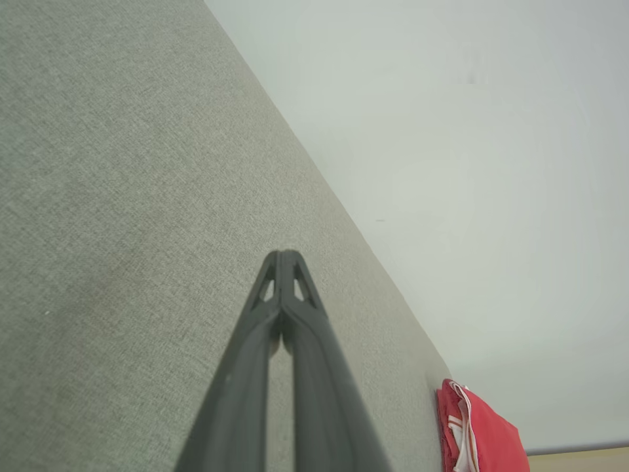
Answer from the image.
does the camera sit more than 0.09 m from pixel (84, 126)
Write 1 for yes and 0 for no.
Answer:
1
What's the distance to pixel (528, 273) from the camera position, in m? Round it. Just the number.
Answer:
0.74
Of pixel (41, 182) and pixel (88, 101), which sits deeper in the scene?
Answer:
pixel (88, 101)
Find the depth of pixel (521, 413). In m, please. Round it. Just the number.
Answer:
1.14
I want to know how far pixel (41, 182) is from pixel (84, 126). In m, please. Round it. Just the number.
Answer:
0.04
